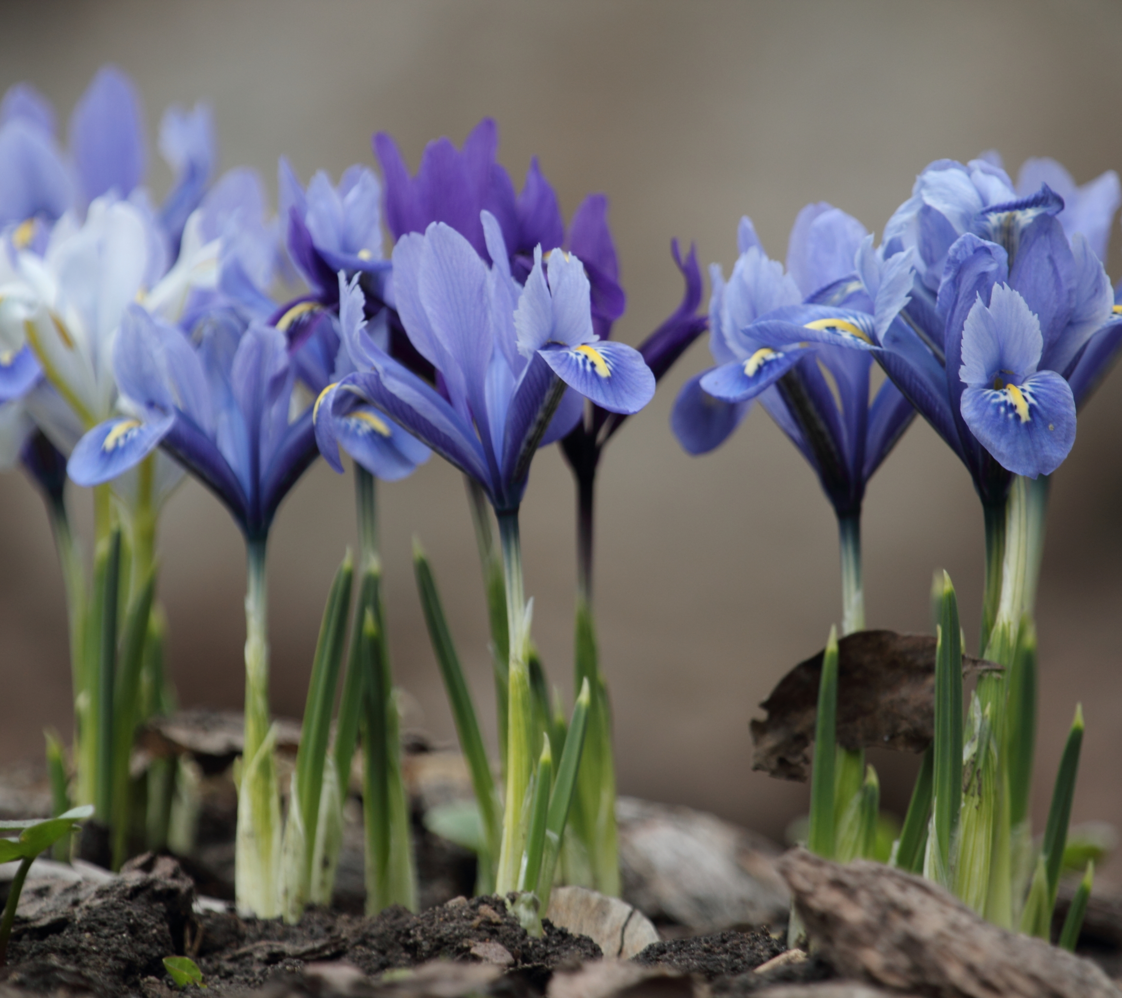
Going straight from the narrow grass-like leaf at (460, 713) to pixel (501, 329) covers 4 inches.
The actual distance between the veined petal at (423, 415) and the green stem at (513, 710) is close to 2 inches.
The purple iris flower at (491, 357) appears at a camera distance of 11 inches.
The green stem at (513, 710) lies at roughly 12 inches from the camera.
The 3D distance between the purple iris flower at (491, 357) and the ground debris at (862, 701) comes to 4 inches.
The ground debris at (862, 701) appears at a camera distance of 12 inches.
The straight-line distance between pixel (174, 375) and pixel (79, 329) is 2 inches.
The z-distance from the camera to the veined petal at (423, 415) is 11 inches.
